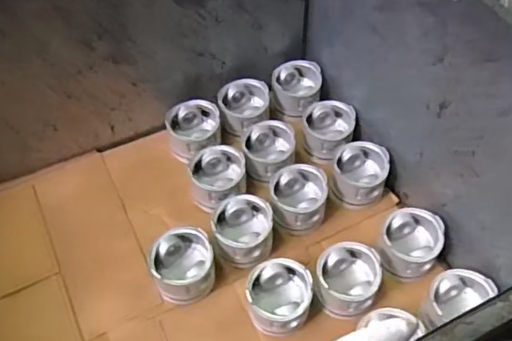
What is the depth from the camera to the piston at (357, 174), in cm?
99.6
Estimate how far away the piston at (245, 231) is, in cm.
93.0
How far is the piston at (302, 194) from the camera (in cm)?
96.9
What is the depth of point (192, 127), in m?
1.018
